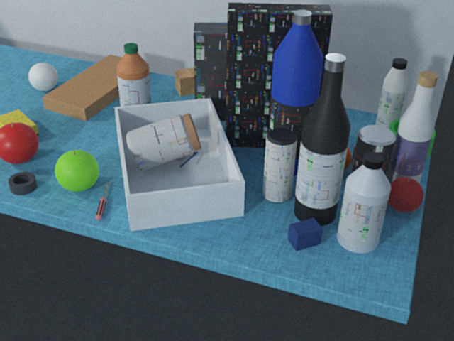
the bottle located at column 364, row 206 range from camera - 90 cm
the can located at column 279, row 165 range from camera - 100 cm
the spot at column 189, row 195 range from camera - 97 cm
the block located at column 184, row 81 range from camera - 136 cm
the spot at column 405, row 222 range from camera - 102 cm
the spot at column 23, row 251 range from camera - 185 cm
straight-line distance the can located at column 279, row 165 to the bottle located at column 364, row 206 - 17 cm
